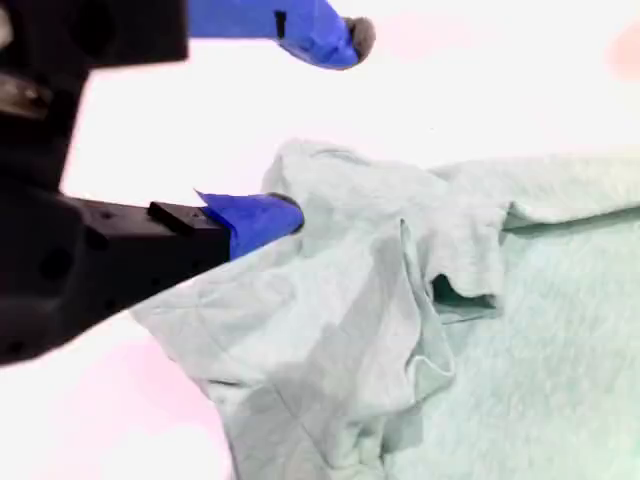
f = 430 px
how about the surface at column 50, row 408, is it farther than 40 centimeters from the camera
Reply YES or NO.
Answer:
NO.
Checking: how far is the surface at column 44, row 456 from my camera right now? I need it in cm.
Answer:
23.2
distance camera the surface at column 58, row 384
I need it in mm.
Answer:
259
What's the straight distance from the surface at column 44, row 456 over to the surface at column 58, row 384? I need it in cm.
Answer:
4.3
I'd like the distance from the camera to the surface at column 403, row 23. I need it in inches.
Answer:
9.3
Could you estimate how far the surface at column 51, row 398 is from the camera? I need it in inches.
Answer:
10.1
